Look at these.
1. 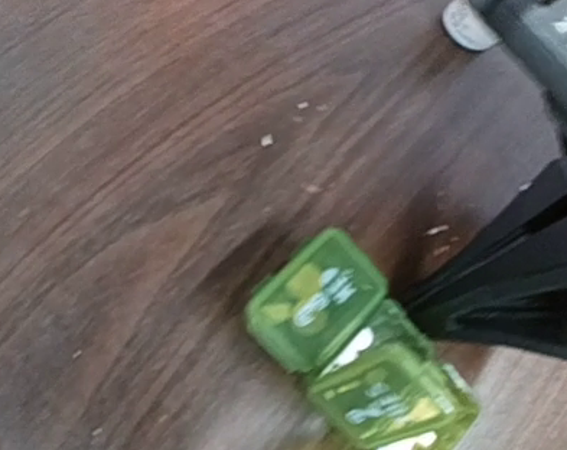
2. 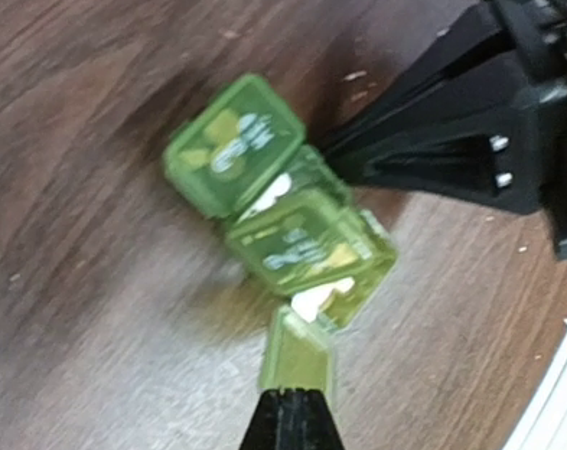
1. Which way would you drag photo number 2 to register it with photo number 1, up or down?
down
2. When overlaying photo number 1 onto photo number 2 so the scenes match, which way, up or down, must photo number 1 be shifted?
up
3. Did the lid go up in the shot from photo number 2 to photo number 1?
no
